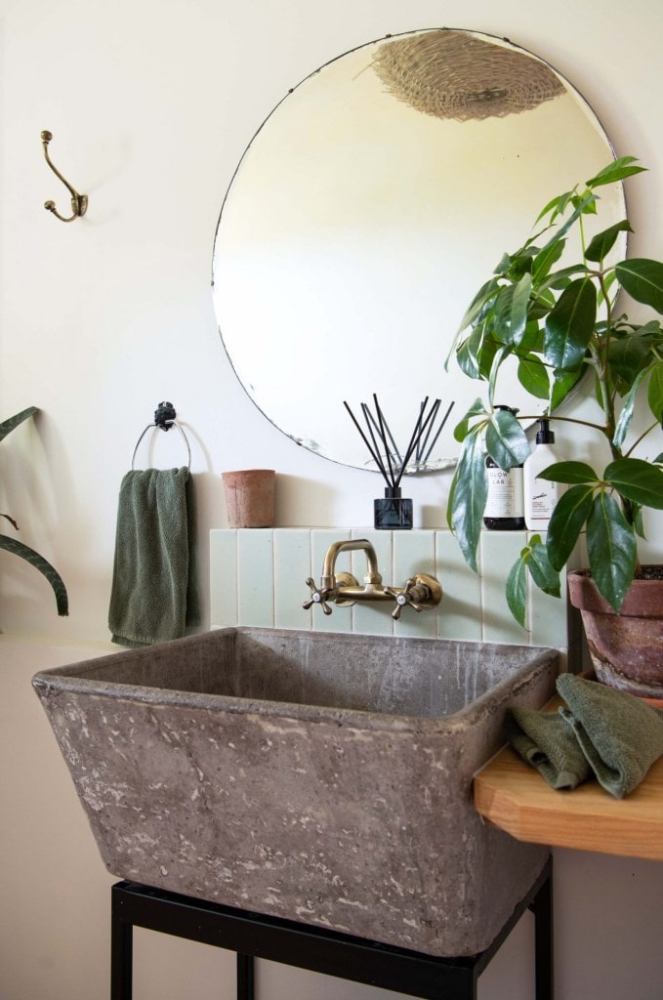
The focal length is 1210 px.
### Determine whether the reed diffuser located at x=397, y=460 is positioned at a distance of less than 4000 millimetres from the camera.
yes

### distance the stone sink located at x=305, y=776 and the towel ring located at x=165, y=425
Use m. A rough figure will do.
They're about 0.91 metres apart.

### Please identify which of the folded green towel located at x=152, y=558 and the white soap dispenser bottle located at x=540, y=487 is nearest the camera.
The white soap dispenser bottle, I think.

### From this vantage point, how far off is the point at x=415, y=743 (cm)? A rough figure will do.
Somewhere near 130 centimetres.

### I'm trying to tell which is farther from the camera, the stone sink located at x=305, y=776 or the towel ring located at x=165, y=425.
That's the towel ring.

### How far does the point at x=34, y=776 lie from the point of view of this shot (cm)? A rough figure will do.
221 centimetres, roughly.

